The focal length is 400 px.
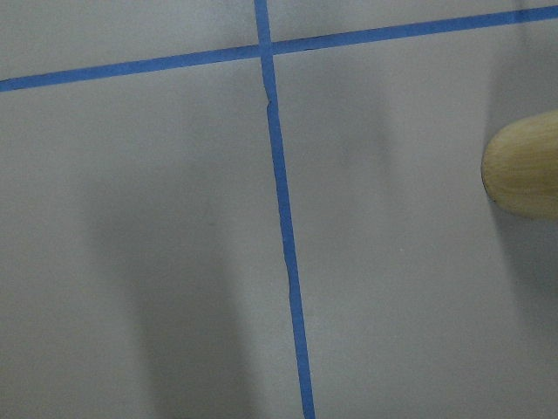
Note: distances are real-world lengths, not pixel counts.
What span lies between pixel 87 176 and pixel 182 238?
9.6 centimetres

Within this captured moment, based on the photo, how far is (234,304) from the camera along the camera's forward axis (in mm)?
346

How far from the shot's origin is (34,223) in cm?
34.4

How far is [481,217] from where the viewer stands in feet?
1.106

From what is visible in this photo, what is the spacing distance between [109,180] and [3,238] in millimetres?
107

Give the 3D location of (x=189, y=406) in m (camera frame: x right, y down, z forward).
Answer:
(-0.079, 0.173, 0.352)

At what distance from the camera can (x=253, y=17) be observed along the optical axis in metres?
0.331

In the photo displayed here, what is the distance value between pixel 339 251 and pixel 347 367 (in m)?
0.100

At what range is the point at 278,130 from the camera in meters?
0.336

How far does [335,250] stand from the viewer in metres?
0.341

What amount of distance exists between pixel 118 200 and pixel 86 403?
18.2 cm

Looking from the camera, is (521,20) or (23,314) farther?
(23,314)

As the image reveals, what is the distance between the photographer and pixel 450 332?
1.128 ft

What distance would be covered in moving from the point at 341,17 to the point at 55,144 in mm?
261

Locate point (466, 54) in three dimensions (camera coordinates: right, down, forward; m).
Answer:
(0.153, -0.126, 0.329)

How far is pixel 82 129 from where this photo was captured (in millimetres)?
339

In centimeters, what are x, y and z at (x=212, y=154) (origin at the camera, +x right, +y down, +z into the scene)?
(-5.7, -4.5, 33.8)

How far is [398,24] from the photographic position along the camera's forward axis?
32.9 cm

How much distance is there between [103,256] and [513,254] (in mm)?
347
